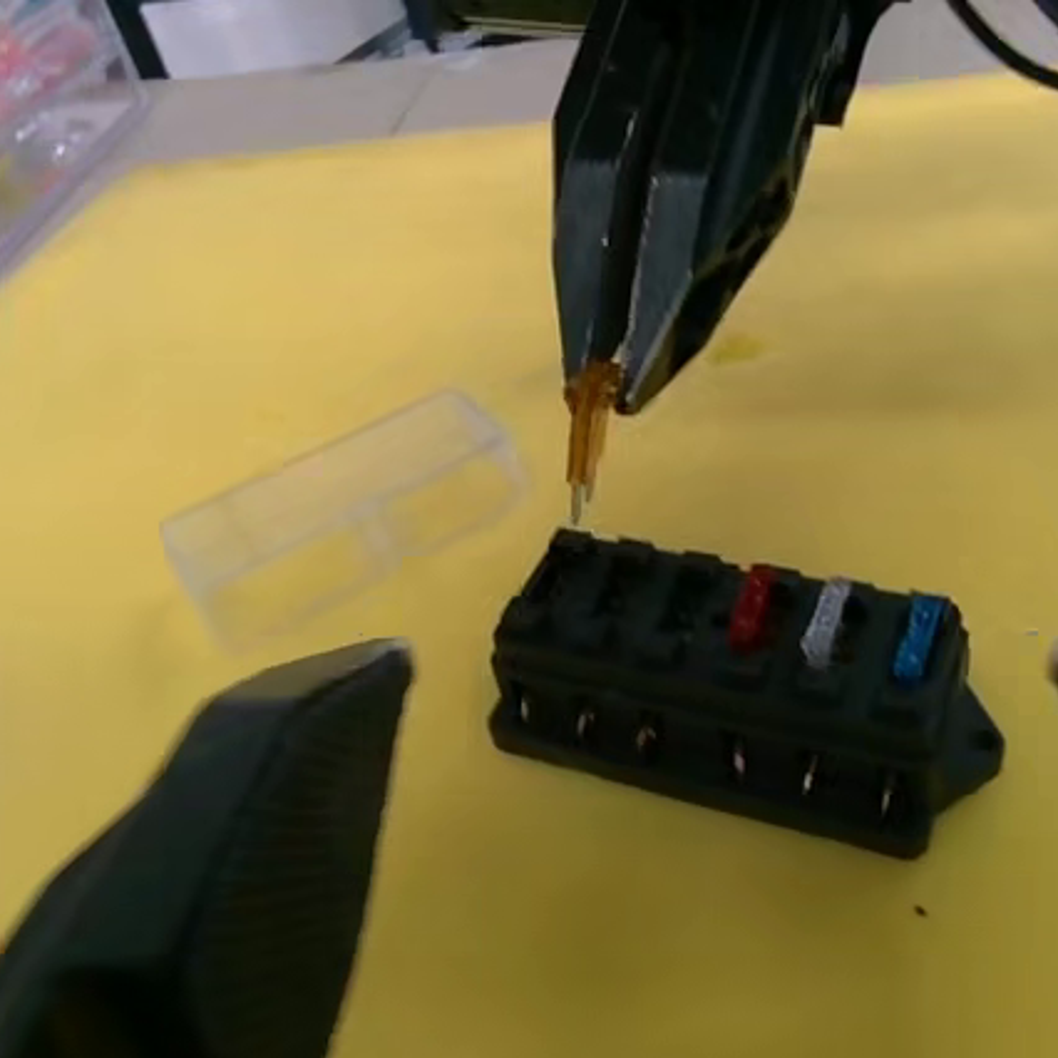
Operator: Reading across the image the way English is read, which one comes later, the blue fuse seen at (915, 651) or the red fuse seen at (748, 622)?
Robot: The blue fuse
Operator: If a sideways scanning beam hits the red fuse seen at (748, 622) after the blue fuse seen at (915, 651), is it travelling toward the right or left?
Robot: Left
